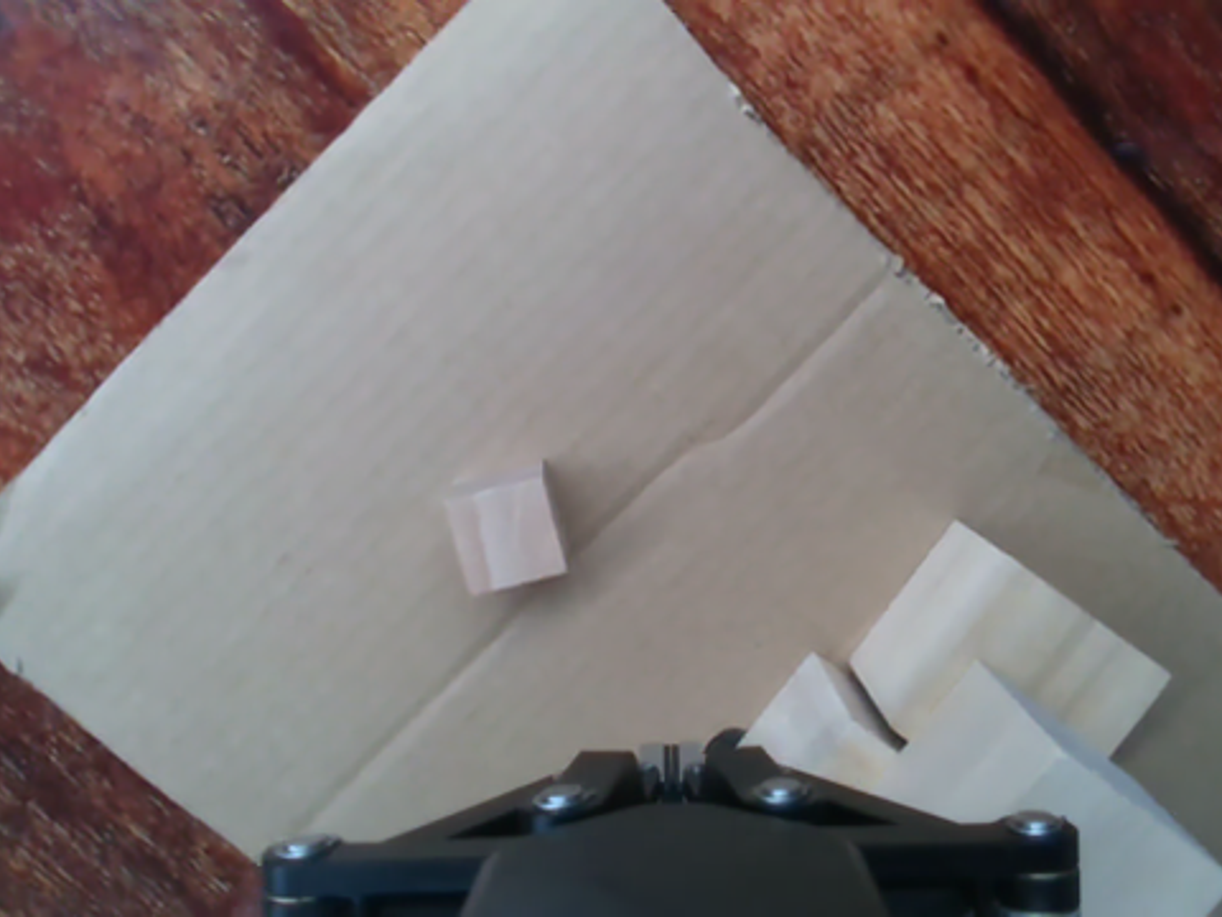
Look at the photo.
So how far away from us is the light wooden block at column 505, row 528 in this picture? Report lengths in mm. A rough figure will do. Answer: 340 mm
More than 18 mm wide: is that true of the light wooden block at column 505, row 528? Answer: yep
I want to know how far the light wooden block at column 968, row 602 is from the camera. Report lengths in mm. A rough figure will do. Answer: 338 mm
